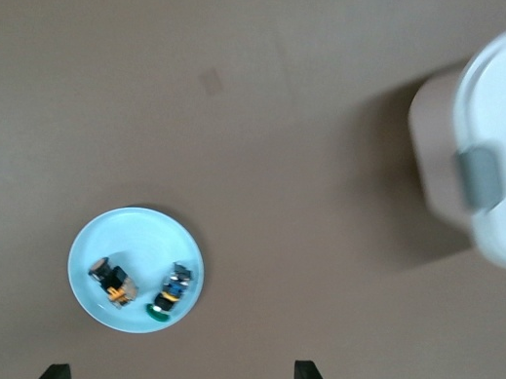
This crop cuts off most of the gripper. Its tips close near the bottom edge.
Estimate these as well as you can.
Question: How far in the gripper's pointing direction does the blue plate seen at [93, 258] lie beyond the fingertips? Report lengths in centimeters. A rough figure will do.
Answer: 37 centimetres

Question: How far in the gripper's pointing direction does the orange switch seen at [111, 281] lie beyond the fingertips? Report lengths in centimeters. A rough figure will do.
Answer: 34 centimetres

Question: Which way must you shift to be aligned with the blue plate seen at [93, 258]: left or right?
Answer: left

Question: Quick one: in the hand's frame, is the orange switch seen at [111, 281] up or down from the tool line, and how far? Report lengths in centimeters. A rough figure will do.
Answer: 4 centimetres down

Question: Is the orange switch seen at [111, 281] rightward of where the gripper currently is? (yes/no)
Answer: no

